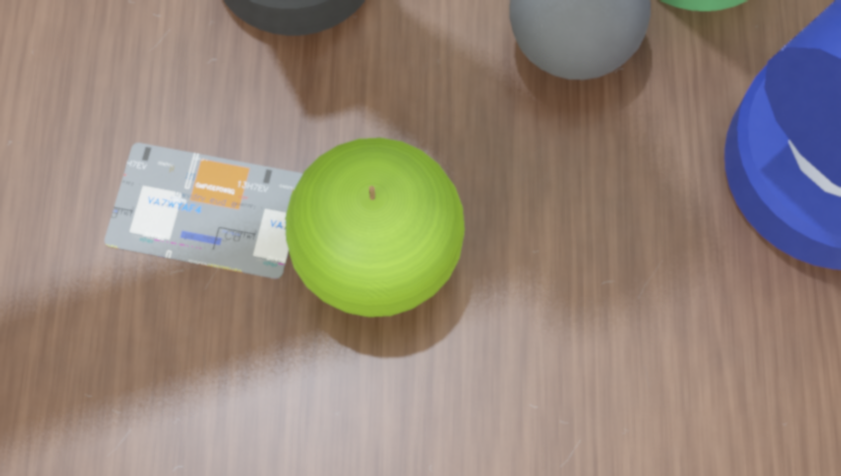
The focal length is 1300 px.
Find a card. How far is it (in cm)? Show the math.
Location: (202, 210)
Edge pixels: (193, 262), (213, 156)
Apparent size = √((213 - 193)² + (262 - 156)²) = 108 px
Physical size ≈ 5.3 cm
Depth = focal length × physical size / apparent size = 1300 × 5.3 / 108 = 63.8 cm
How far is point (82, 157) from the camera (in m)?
0.627
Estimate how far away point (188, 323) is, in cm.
60.0
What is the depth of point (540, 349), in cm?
59.7
